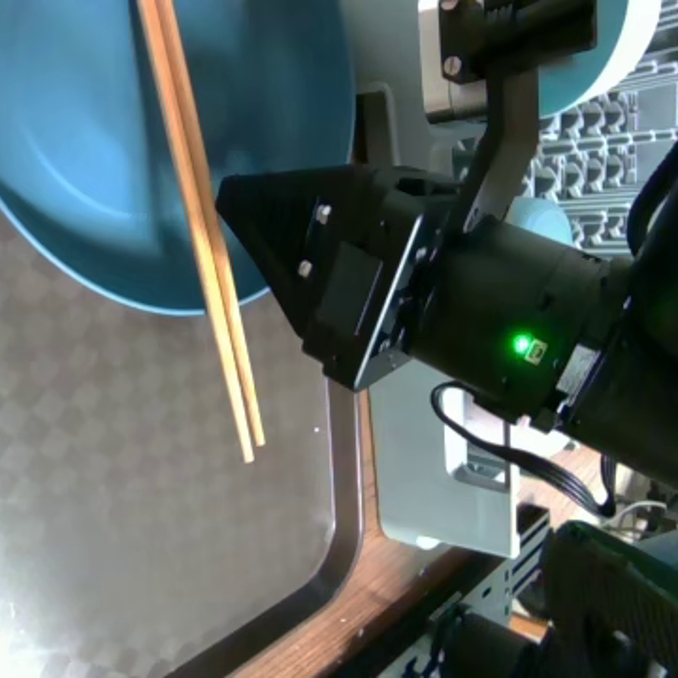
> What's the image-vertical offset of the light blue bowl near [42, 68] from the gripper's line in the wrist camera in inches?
2.4 inches up
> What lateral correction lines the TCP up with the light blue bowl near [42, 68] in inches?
3.4 inches to the left
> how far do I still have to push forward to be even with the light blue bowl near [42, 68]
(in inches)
About 8.1 inches
